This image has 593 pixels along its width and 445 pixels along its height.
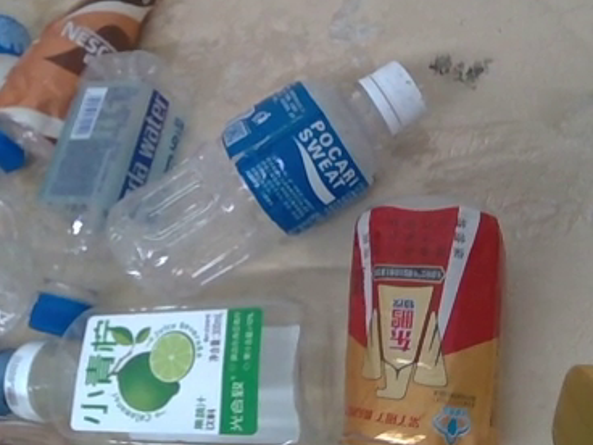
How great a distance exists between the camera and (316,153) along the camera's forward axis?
0.279 metres

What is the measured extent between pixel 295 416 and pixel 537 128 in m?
0.175

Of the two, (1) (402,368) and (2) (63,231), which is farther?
(2) (63,231)

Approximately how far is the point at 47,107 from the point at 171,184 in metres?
0.123

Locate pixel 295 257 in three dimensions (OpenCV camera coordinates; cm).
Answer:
(-0.1, 1.7, 32.8)

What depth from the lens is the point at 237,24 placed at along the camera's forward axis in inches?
15.96

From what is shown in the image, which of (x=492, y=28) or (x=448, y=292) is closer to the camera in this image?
(x=448, y=292)

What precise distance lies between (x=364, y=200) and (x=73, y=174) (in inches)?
6.07

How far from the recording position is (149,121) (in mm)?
347

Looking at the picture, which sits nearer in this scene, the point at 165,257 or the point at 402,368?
the point at 402,368

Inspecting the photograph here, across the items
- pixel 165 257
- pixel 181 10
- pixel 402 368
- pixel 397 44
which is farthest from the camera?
pixel 181 10

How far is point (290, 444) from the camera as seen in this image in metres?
0.266

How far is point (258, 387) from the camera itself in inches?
10.43

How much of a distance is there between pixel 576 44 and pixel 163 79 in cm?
22.0

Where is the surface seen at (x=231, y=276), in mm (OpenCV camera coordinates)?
(-35, 28, 336)

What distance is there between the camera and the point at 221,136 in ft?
0.974

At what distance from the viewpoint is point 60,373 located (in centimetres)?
30.2

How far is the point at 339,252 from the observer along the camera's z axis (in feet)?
1.051

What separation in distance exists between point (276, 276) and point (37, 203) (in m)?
0.135

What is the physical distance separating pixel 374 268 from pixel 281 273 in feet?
0.287

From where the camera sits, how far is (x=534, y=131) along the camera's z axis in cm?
30.8

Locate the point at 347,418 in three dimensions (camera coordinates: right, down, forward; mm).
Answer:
(19, 73, 246)

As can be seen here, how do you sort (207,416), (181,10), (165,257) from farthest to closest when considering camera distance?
(181,10), (165,257), (207,416)
